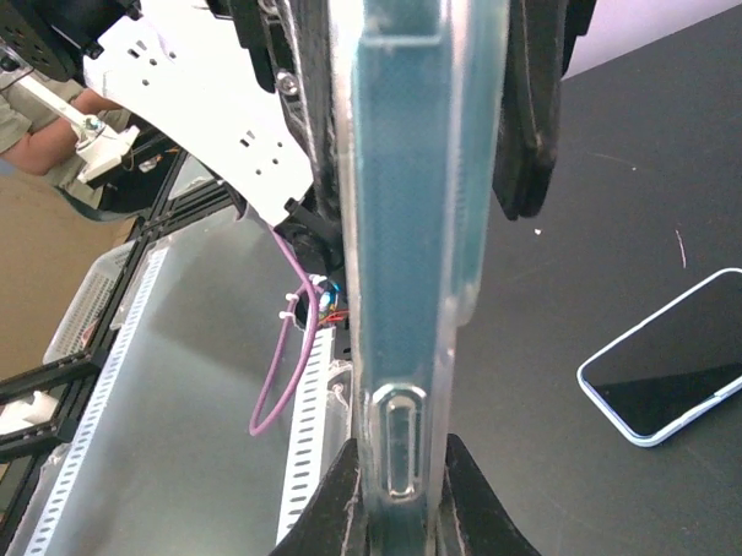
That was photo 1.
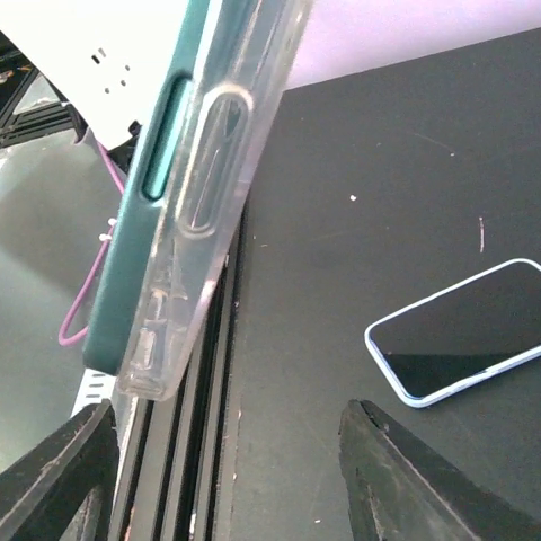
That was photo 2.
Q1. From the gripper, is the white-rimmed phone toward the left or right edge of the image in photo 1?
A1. right

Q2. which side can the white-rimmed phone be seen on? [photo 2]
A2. right

